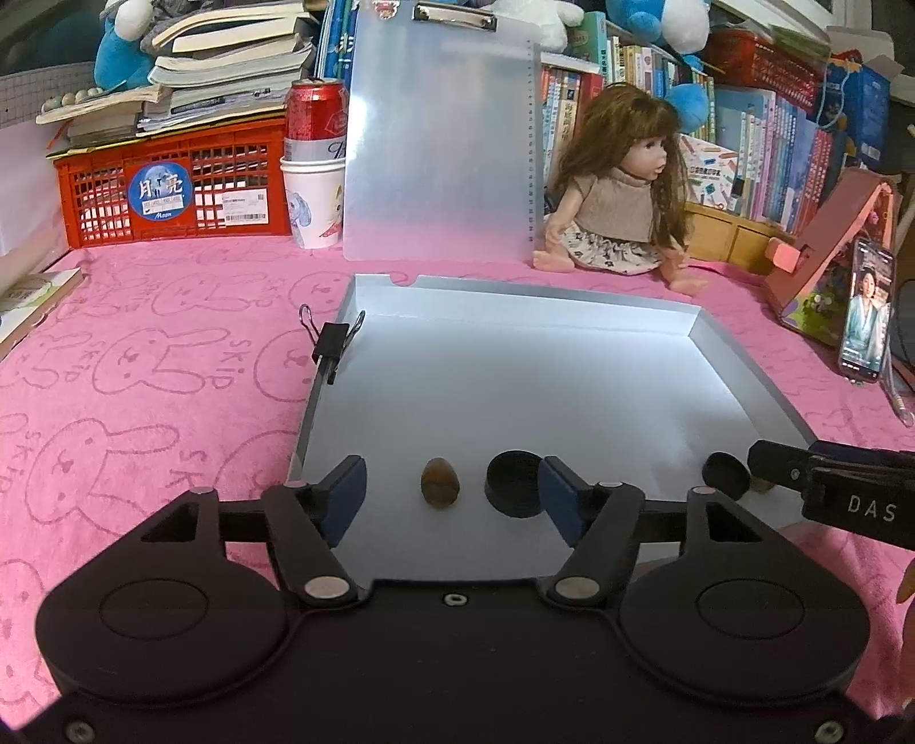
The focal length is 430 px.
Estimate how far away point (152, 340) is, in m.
0.27
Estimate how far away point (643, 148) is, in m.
0.39
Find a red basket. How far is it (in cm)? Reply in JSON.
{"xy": [227, 158], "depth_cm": 40.8}
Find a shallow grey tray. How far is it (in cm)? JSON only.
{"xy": [458, 370], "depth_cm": 27.1}
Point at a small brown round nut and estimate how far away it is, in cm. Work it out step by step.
Pixel: (440, 484)
Edge pixels: (440, 458), (440, 508)
Size in the image = 508 - 458 = 50 px
Physical size: about 2.3 cm
Distance from the camera = focal length * physical size / size in the image = 430 * 2.3 / 50 = 19.8 cm
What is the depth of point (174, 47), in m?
0.31
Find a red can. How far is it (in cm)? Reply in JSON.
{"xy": [315, 104], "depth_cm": 34.1}
